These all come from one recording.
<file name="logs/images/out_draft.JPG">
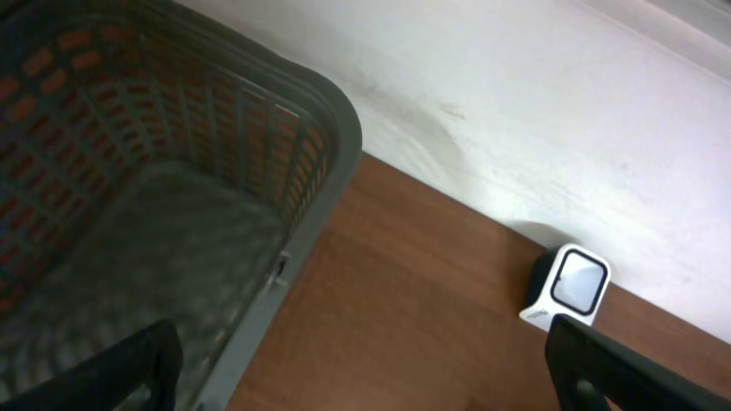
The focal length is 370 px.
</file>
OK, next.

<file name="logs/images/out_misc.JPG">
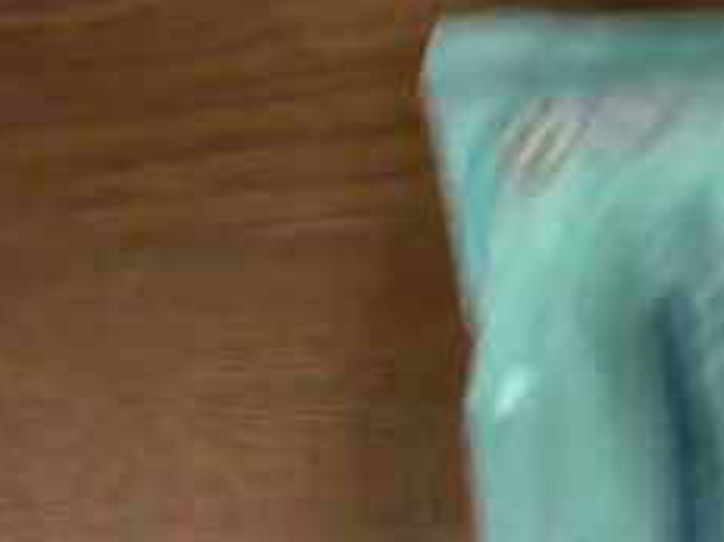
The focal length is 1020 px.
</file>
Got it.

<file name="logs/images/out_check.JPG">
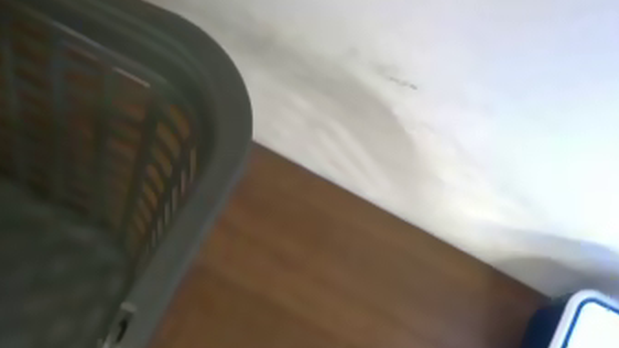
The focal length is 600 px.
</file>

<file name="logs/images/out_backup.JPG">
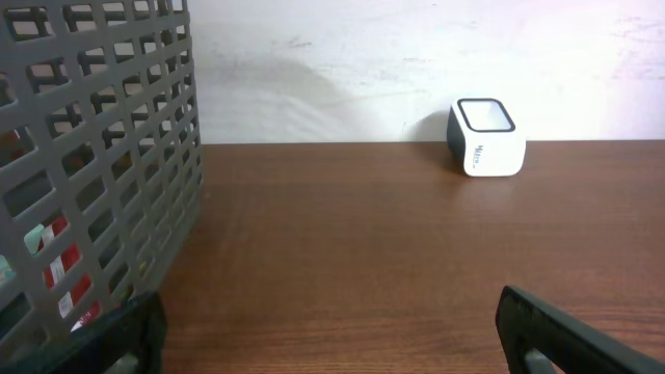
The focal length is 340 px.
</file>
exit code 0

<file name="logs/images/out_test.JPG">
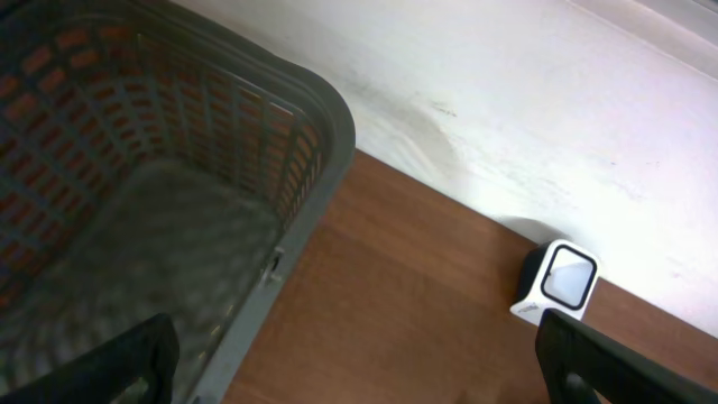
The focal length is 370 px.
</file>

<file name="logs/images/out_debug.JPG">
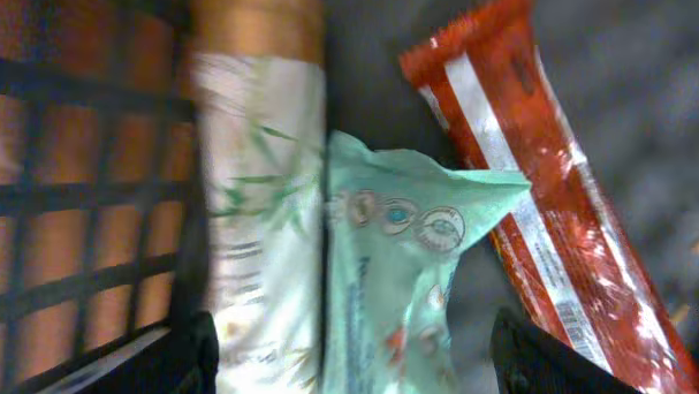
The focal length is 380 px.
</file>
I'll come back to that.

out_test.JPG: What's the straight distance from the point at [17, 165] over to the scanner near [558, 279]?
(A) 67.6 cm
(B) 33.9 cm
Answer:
(A)
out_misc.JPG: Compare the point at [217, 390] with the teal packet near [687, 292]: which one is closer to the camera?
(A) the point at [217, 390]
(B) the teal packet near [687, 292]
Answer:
(B)
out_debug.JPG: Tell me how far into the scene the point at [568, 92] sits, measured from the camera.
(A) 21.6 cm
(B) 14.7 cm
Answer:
(B)
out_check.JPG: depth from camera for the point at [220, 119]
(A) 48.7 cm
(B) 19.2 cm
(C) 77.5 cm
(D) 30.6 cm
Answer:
(D)
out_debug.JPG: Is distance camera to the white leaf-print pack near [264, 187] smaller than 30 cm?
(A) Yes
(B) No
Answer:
(A)
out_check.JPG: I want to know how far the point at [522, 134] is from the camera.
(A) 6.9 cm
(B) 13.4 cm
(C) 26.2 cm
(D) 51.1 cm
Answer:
(D)
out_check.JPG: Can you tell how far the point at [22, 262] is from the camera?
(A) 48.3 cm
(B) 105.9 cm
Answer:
(A)
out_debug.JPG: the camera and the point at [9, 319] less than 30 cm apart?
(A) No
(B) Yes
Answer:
(B)
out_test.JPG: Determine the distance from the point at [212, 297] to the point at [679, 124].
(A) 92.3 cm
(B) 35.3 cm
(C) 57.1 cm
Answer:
(C)
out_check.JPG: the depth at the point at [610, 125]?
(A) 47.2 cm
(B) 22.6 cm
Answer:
(A)
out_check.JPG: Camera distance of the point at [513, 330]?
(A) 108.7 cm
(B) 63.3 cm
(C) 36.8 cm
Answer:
(B)
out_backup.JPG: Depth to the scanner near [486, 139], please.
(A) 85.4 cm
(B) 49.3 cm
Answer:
(B)
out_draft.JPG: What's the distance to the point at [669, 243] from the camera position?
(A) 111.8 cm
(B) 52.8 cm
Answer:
(B)
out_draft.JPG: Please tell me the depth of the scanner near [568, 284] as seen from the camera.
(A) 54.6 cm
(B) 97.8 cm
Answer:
(A)
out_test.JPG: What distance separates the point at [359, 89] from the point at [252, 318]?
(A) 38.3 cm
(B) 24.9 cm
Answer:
(A)
